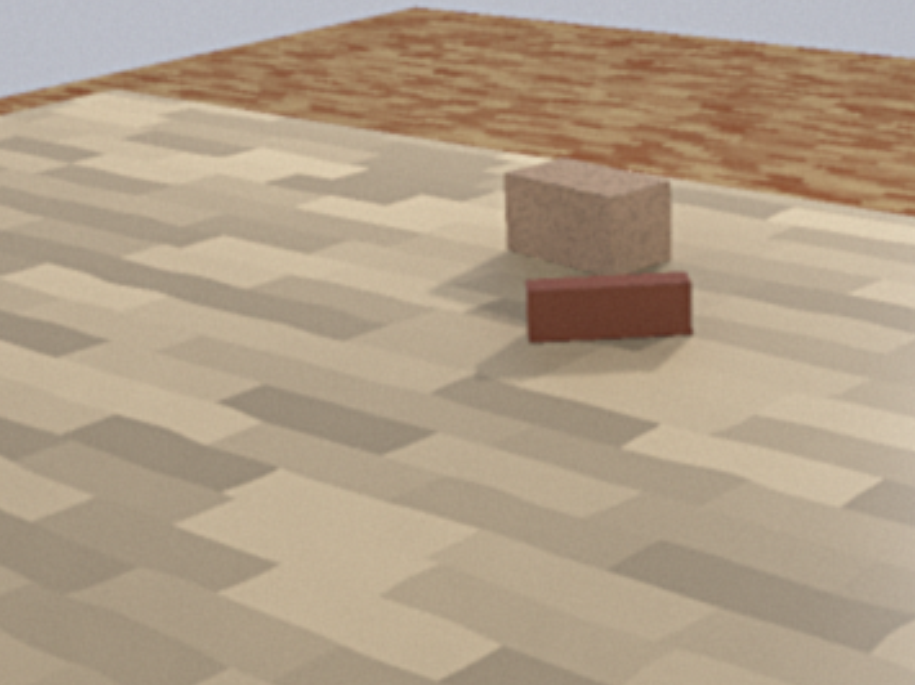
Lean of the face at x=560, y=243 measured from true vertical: 0 deg
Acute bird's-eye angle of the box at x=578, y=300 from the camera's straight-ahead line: 90 deg
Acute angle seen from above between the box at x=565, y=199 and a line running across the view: 50 deg
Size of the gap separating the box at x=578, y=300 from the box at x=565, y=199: 8.8 centimeters
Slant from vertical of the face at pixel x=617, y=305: 0 deg
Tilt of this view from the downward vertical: 72 deg
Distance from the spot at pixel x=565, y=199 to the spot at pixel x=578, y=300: 13.9 centimeters
